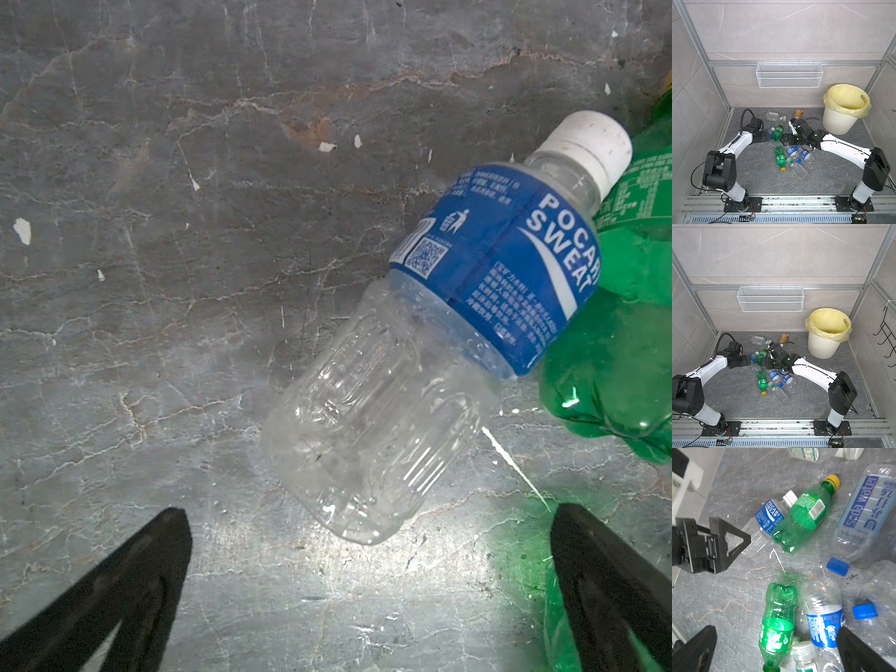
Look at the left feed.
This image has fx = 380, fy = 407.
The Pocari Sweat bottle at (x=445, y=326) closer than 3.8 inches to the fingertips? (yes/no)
yes
